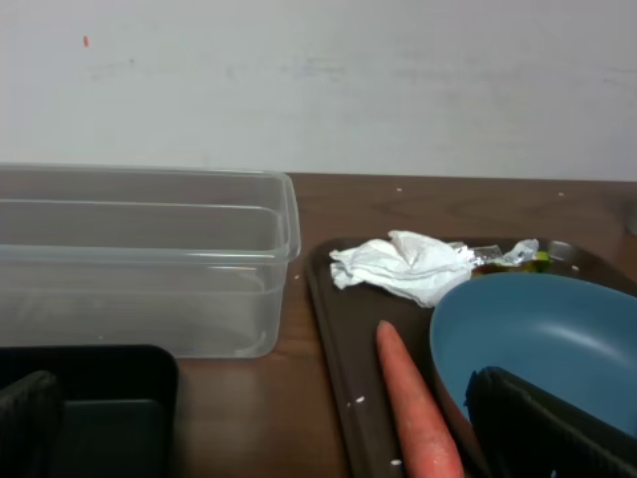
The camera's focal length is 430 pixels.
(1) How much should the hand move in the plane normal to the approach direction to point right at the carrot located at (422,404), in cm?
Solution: right by 9.2 cm / down by 12.7 cm
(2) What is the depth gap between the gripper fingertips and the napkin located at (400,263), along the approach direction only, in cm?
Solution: 26.4 cm
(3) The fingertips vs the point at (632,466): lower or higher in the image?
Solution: higher
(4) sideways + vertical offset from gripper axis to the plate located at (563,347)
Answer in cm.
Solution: right by 22.4 cm / down by 14.3 cm
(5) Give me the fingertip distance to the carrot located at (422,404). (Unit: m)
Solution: 0.194 m
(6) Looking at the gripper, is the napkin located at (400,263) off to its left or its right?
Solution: right
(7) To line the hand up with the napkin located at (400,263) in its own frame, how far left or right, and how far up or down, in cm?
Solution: right by 11.8 cm / down by 11.6 cm
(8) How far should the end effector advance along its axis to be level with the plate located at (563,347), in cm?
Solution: 18.4 cm
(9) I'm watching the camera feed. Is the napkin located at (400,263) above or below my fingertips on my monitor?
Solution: above
